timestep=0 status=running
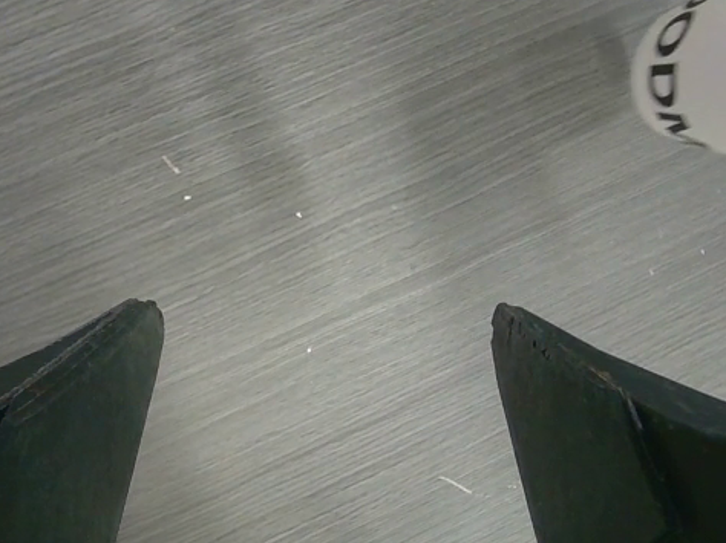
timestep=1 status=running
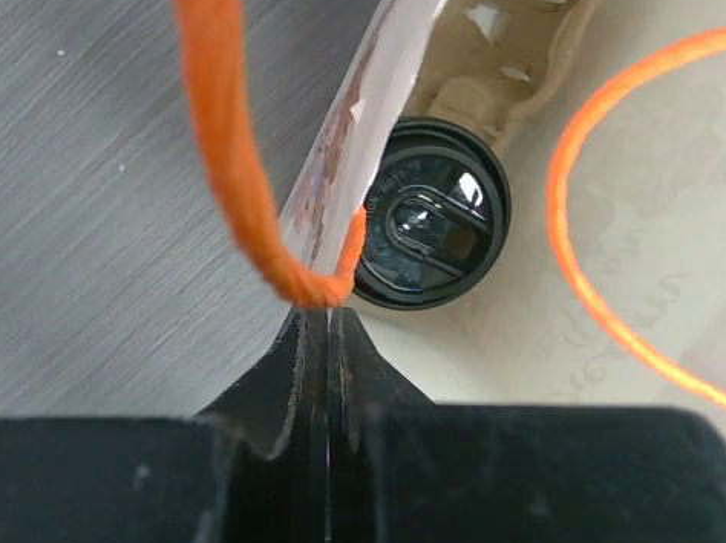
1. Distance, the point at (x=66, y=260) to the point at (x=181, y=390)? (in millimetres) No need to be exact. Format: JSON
{"estimate_mm": 116}
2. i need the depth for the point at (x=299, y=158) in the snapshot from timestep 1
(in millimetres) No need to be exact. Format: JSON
{"estimate_mm": 375}
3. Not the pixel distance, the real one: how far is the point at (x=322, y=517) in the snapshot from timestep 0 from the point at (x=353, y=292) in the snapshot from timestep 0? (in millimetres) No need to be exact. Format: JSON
{"estimate_mm": 134}
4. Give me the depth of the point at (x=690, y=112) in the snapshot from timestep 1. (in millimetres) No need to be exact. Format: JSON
{"estimate_mm": 214}
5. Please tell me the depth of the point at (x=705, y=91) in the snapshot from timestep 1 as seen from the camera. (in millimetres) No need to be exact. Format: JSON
{"estimate_mm": 211}
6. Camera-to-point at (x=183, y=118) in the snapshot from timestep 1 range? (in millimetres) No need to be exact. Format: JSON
{"estimate_mm": 353}
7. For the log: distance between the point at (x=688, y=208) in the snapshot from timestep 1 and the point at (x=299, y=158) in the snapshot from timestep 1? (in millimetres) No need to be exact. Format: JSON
{"estimate_mm": 233}
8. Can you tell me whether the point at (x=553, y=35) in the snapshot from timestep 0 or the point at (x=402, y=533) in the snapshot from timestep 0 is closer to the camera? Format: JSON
{"estimate": "point at (x=553, y=35) in the snapshot from timestep 0"}
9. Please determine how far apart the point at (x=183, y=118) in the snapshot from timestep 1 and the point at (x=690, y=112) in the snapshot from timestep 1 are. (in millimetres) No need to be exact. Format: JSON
{"estimate_mm": 267}
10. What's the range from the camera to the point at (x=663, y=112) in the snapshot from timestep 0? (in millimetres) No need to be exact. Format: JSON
{"estimate_mm": 253}
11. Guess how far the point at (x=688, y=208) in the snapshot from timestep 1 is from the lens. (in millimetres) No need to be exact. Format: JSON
{"estimate_mm": 204}
